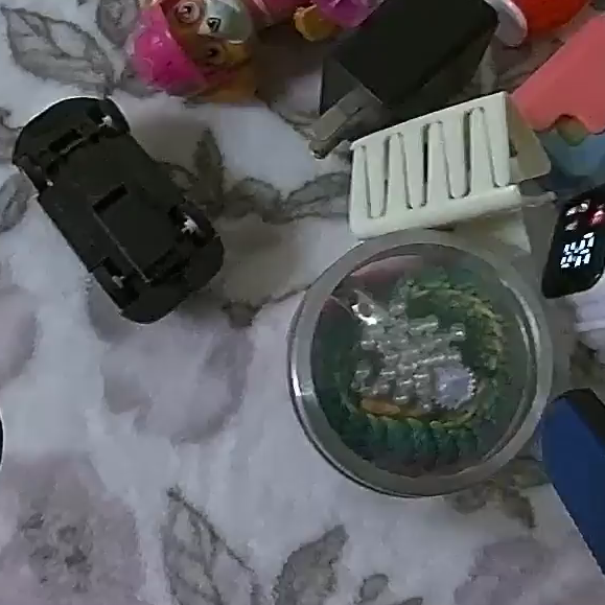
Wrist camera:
Planning a pinch grasp: is the black toy car at column 152, row 249 narrower than the 2 centimeters finger gap?

No

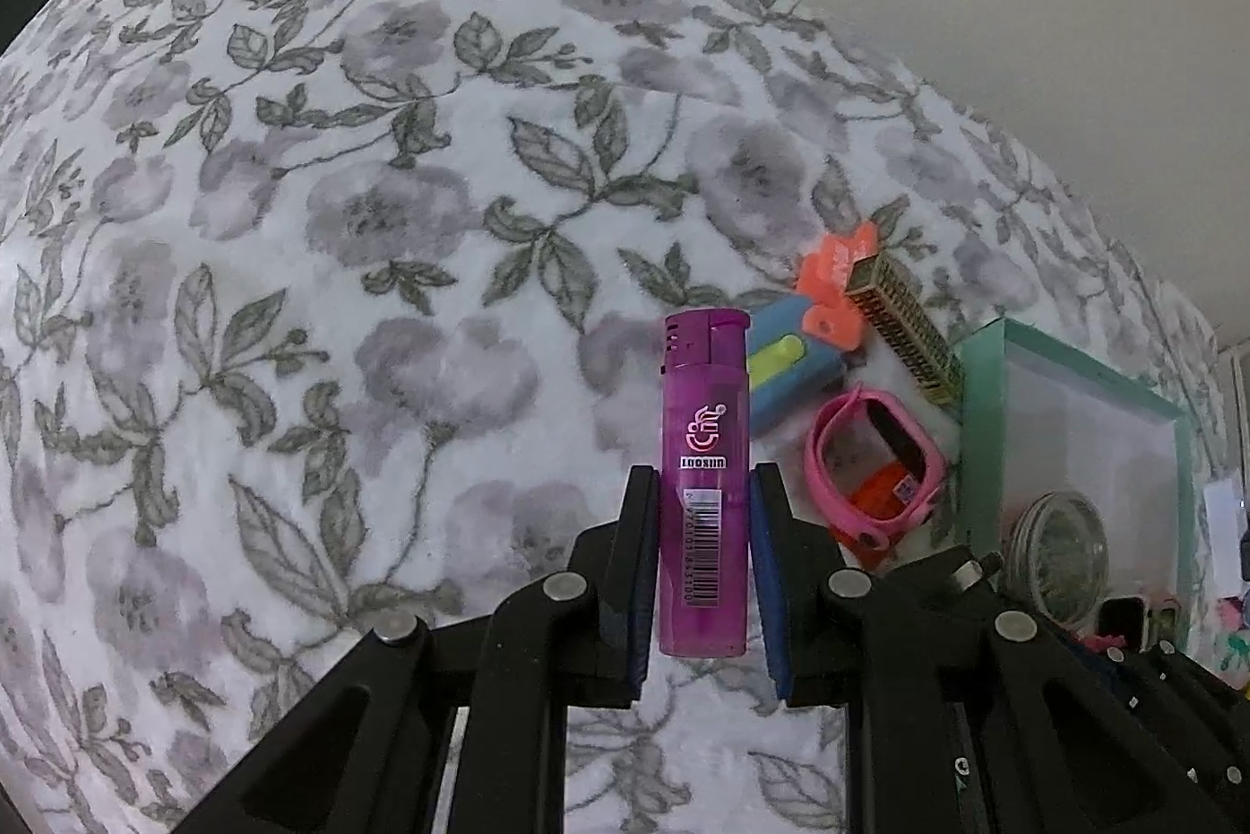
Planning a pinch grasp: is the purple lighter at column 702, row 374 narrower than the 3.5 centimeters finger gap?

Yes

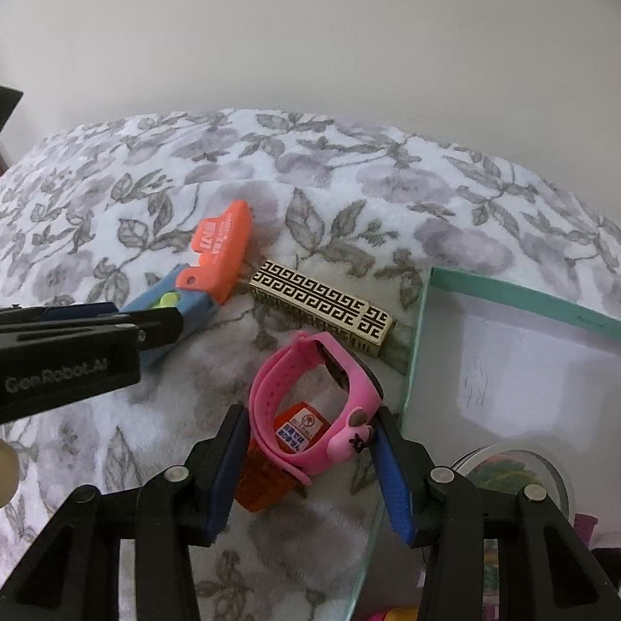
Planning a pinch grasp: is the pink watch at column 344, row 440 narrower than the 2.5 centimeters finger gap?

No

